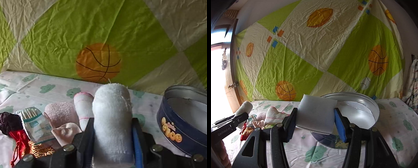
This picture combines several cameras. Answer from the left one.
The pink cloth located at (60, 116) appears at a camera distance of 27 cm.
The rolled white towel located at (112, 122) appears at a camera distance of 10 cm.
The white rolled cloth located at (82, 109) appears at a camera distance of 27 cm.
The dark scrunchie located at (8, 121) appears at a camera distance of 22 cm.
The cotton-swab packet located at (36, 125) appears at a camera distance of 23 cm.
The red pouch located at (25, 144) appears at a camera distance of 19 cm.
